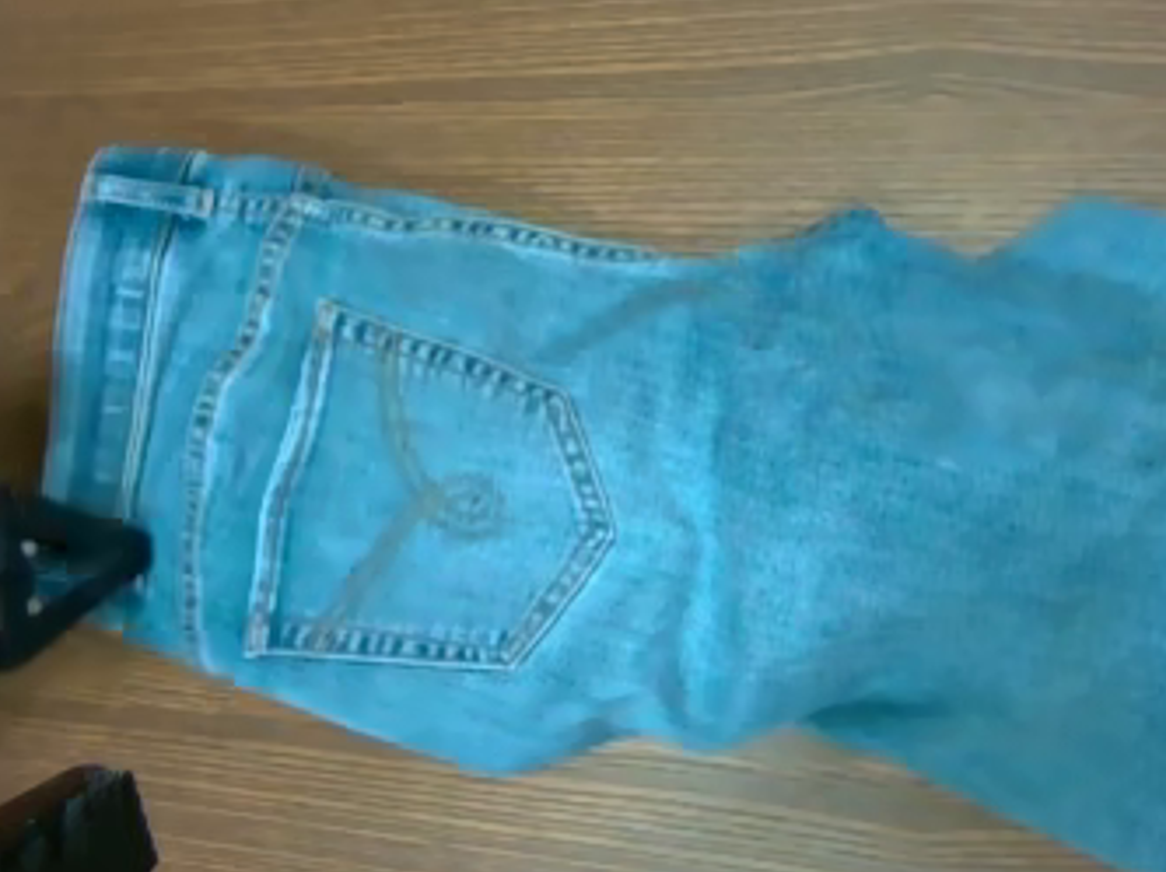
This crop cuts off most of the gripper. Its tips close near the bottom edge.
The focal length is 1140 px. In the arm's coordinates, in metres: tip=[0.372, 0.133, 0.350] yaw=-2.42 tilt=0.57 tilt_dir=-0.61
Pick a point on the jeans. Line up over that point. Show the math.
Jeans: pixel (1122, 509)
Where the gripper would land: (813, 622)
Offset right in the image ~ 0.111 m
Offset up in the image ~ 0.042 m
Image right, in the arm's axes = (cos(yaw), sin(yaw)) = (cos(-2.42), sin(-2.42)) = (-0.751, -0.661)
Image up, in the arm's axes = (-sin(yaw), cos(yaw)) = (0.661, -0.751)
Move = offset right * image right + offset up * image up = 0.111 * (-0.751, -0.661) + 0.042 * (0.661, -0.751) = (-0.056, -0.105) m
New position = tip + move = (0.372, 0.133) + (-0.056, -0.105) = (0.316, 0.028) m
Distance to move = sqrt((-0.056)**2 + (-0.105)**2) = 0.119 m
Lined up before the move (within 0.02 m)? 0.119 >= 0.02, so no
